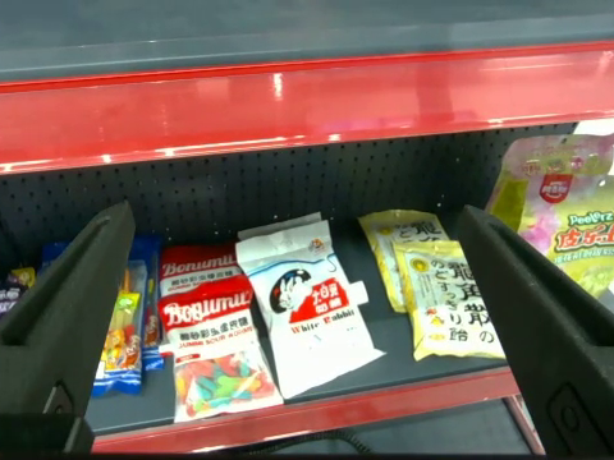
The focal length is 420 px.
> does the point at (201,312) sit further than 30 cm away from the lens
yes
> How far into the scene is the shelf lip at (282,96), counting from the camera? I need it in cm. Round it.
19 cm
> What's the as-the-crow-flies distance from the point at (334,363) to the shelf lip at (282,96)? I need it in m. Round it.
0.41 m
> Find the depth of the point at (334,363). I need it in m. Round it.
0.53 m
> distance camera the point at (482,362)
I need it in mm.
563 mm
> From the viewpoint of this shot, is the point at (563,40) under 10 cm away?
no
